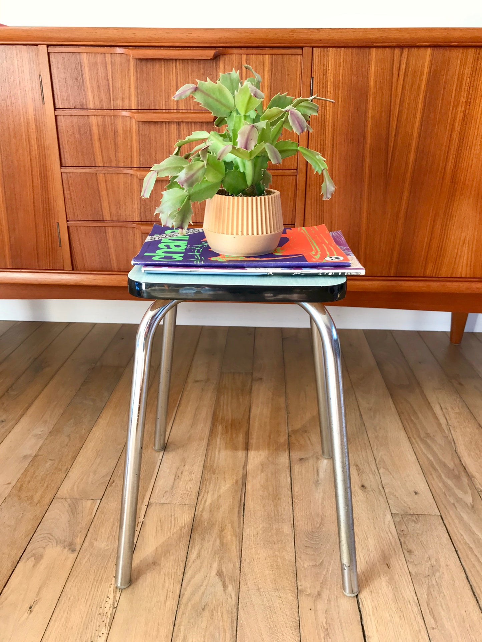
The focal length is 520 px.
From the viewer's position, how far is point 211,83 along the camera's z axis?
0.73 metres

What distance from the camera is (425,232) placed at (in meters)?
1.21

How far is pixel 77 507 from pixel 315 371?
51cm

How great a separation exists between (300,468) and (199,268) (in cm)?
53

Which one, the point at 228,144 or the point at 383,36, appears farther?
the point at 383,36

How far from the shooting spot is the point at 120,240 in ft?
4.12

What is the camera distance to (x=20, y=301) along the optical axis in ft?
5.99

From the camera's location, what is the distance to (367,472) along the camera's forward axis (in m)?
1.07

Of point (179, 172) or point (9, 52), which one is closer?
point (179, 172)

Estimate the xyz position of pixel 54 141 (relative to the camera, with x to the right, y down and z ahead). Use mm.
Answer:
(-420, -404, 1175)

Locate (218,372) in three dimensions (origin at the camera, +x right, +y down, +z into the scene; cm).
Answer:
(-6, 15, 148)

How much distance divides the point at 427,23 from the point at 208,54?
2.61 ft

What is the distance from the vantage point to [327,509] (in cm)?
96

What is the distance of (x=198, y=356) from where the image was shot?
5.18 feet

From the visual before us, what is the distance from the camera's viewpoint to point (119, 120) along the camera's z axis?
3.80ft

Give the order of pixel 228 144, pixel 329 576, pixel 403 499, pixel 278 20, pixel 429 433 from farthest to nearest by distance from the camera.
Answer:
pixel 278 20
pixel 429 433
pixel 403 499
pixel 329 576
pixel 228 144

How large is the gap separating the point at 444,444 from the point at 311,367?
17.5 inches

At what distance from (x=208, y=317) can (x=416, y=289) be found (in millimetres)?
774

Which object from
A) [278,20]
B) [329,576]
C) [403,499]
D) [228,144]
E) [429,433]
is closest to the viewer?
[228,144]

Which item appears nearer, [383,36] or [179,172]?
[179,172]

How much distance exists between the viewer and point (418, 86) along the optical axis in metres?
1.10

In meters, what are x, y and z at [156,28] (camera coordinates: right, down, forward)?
(-0.17, -0.60, 1.07)

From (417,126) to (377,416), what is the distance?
0.67 m
